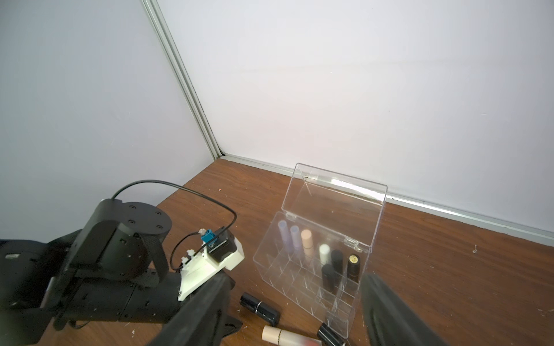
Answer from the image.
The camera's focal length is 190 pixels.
**Question:** How much further along its pointing direction must the tool tip go to reach the level of the matte black cap seen at (251, 302)?
**Answer:** Roughly 15.4 cm ahead of the tips.

**Question:** Can you see if the matte black cap seen at (251, 302) is left of the fingertips?
**Answer:** yes

**Question:** Tell me the up/down offset of the matte black cap seen at (251, 302) relative to the end effector's line of sight in the wrist image.
**Answer:** Jog 26.6 cm down.

